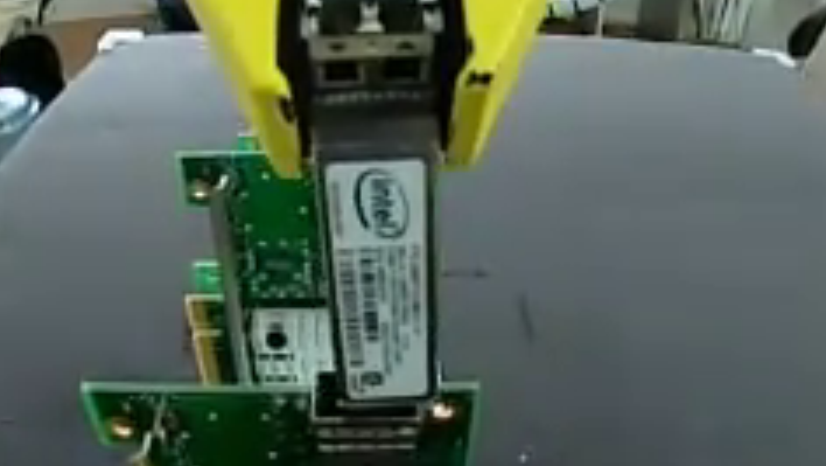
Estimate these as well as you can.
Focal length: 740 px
Compute the depth of the white label at 379,233 in camera coordinates. [centimeters] A rough figure will do.

~10 centimeters.

